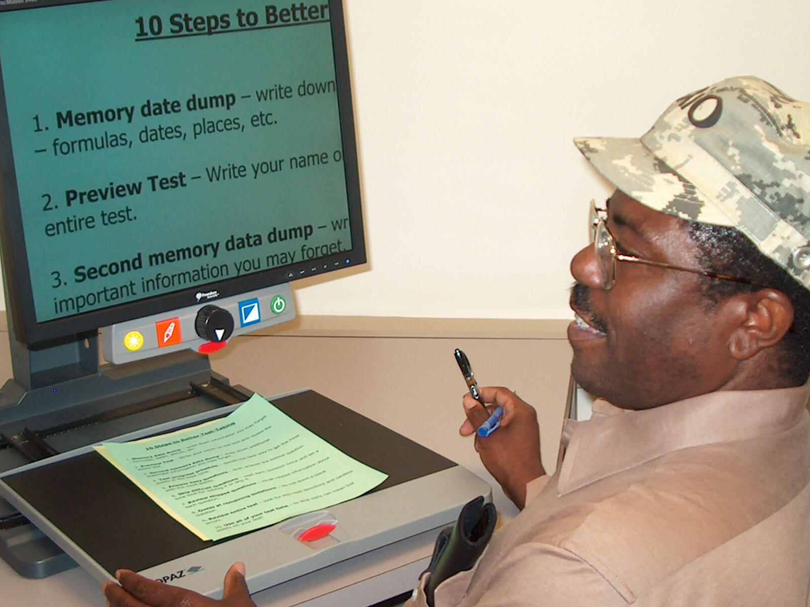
Query: Range to the sliding reading tray seen at x=264, y=552 (m)? Number only.
Result: 1.4
Query: Tell me how far into the scene the eyeglasses seen at x=615, y=254 sits, measured from the camera. (in m) Number only.
Result: 1.3
Query: Which has the lower depth value, the camouflage military cap seen at x=774, y=182 or the green paper document seen at x=241, y=470?
Result: camouflage military cap
Query: how far away is the camouflage military cap seen at x=774, y=182 from the green paper document seen at x=241, y=470
(in m) Number only.
Result: 0.6
Query: How far is it from the sliding reading tray seen at x=264, y=552 over to point x=181, y=468 (m)? Number only.
Result: 0.2
Query: Estimate the distance that separates point x=392, y=304 and the eyeglasses seen at x=615, y=254. (in m) Number only.
Result: 0.9
Query: What's the range from the camera to point x=392, y=304 (m)? Number only.
Result: 2.2
Query: How far does point x=181, y=468 lie from the point of view of this shot (m)? Number only.
Result: 1.5
